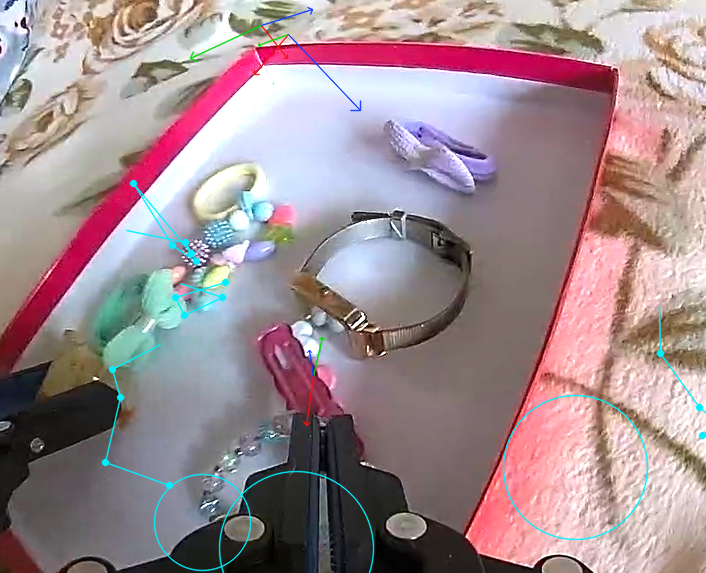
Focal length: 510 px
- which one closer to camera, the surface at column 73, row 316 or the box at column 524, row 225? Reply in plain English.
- The box at column 524, row 225 is nearer the lens.
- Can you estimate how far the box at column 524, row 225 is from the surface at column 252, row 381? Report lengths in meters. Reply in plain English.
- I get 0.116m.
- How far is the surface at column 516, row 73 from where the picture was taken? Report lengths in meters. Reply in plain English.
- The depth is 0.220m.
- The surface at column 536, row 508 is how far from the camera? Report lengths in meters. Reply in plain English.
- That's 0.127m.
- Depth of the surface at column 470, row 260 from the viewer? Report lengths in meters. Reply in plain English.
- That's 0.175m.
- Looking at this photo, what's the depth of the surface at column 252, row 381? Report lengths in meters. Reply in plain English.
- Looks like 0.181m.
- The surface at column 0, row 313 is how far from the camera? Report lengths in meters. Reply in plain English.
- I'd say 0.271m.
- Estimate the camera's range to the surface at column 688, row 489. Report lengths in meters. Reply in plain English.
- I'd estimate 0.114m.
